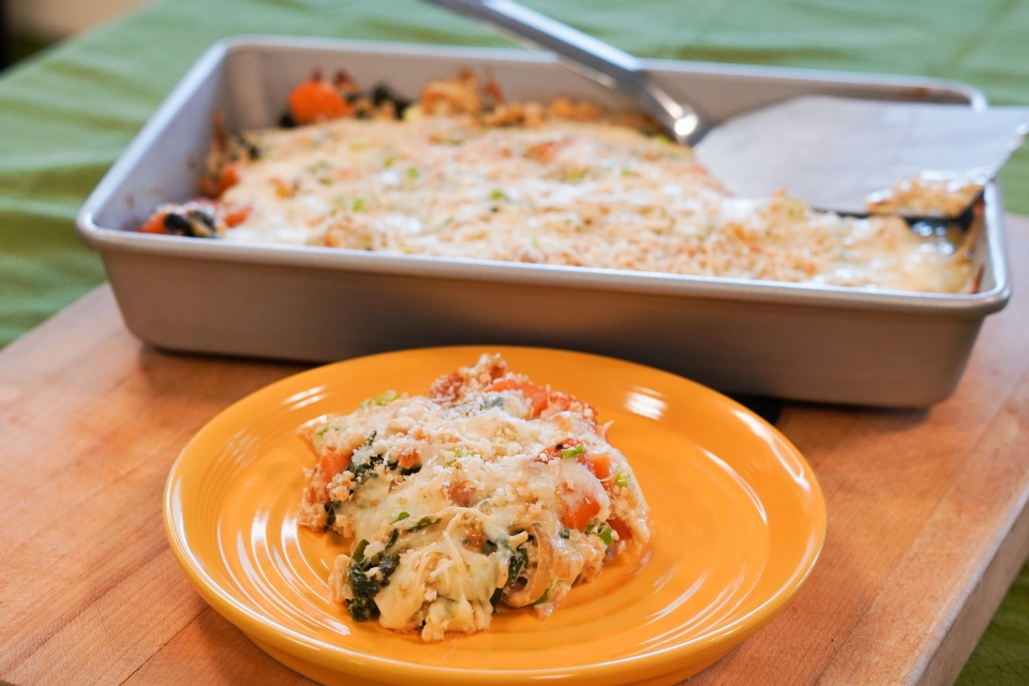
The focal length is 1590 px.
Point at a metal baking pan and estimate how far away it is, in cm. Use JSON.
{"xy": [515, 294], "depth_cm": 57.1}
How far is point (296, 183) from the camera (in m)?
0.687
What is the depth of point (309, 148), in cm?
73.0
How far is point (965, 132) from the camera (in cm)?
66.8
